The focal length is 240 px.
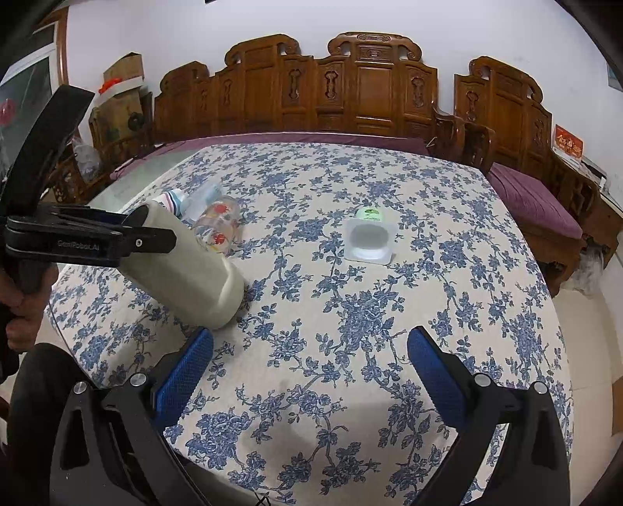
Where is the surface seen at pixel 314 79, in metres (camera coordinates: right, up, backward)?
(0.025, 1.059, -1.095)

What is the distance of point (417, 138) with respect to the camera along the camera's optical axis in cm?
110.2

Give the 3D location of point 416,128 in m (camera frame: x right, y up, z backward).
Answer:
(0.584, 0.735, -1.077)

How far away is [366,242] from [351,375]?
0.166 m

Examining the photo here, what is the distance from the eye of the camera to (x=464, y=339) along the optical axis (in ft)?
0.730

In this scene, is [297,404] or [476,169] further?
[476,169]

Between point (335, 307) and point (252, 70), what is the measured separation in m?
1.595

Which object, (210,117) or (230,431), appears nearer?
(230,431)

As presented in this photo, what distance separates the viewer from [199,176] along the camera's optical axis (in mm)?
588

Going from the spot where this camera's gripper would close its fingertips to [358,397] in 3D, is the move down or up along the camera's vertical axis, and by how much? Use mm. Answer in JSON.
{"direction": "down", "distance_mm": 89}

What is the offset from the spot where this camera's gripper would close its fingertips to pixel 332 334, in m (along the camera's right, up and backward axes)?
(0.022, -0.040, -0.116)

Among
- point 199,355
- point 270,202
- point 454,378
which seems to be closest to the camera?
point 454,378

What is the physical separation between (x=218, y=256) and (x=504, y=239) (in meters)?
0.476

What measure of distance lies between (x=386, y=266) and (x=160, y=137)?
2.175m

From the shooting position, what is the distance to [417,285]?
28.5cm

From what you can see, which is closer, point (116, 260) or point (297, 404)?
point (116, 260)

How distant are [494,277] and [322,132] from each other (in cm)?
119.8

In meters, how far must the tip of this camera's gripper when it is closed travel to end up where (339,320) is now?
0.134

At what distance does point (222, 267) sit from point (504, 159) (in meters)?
1.531

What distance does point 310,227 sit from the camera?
0.381 metres

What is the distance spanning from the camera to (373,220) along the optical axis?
0.295m

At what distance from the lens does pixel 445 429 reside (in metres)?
0.157

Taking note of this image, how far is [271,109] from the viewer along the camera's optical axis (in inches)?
49.59

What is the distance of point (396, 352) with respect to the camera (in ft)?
0.735

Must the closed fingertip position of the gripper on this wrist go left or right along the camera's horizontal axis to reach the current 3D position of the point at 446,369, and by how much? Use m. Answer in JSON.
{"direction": "right", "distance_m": 0.051}

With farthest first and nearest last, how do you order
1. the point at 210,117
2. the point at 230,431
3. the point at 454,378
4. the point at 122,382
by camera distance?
the point at 210,117 > the point at 122,382 > the point at 230,431 > the point at 454,378

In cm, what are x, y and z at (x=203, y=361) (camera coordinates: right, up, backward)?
(-5.1, -4.7, -10.0)
